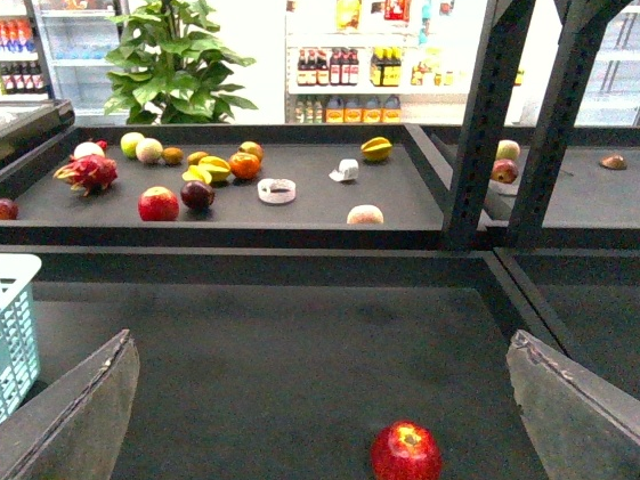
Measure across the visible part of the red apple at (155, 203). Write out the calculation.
True size: about 8.9 cm
Edge pixels: (138, 203), (178, 203)
Size in pixels = 178 - 138 = 40 px
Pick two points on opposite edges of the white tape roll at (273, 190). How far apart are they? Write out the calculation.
True size: about 9.6 cm
Edge pixels: (258, 192), (294, 192)
Size in pixels = 294 - 258 = 36 px
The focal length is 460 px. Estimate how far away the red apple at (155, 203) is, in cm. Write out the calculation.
Depth = focal length * true size / size in pixels = 460 * 8.9 / 40 = 102.3 cm
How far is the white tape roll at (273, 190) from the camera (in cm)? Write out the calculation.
Depth = focal length * true size / size in pixels = 460 * 9.6 / 36 = 122.7 cm
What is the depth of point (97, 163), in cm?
120.8
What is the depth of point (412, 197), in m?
1.19
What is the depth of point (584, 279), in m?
0.85
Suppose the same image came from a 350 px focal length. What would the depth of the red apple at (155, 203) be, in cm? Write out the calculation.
Depth = focal length * true size / size in pixels = 350 * 8.9 / 40 = 77.9 cm
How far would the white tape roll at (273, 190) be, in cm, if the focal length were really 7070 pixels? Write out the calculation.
Depth = focal length * true size / size in pixels = 7070 * 9.6 / 36 = 1885.3 cm
